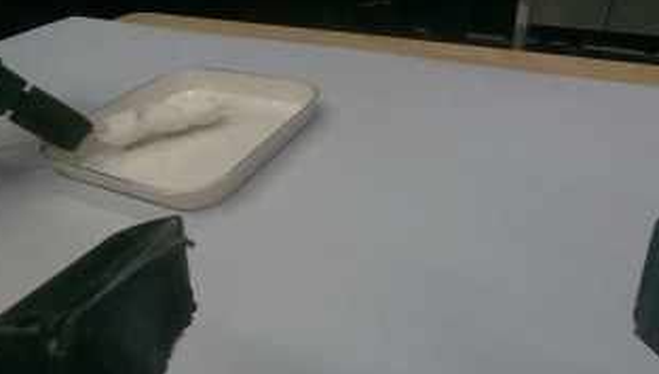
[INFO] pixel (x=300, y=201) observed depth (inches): 11
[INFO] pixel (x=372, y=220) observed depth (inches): 10
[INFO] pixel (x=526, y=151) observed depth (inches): 11
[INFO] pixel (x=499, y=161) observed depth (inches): 11
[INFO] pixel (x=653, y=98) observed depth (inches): 13
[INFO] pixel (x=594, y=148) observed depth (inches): 11
